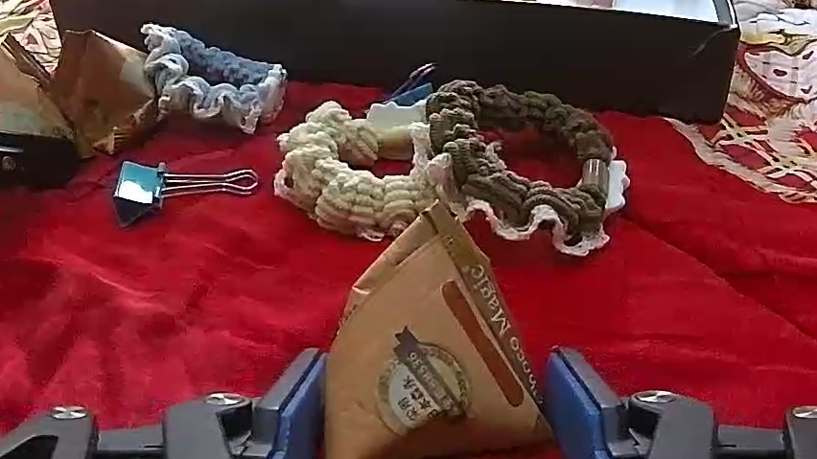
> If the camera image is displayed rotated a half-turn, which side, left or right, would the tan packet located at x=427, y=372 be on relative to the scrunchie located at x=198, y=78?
left
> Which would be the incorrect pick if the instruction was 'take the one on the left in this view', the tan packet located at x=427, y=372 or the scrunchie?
the tan packet
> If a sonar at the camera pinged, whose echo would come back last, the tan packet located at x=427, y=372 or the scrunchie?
the scrunchie
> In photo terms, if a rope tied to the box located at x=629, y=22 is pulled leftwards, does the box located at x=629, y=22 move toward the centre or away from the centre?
toward the centre
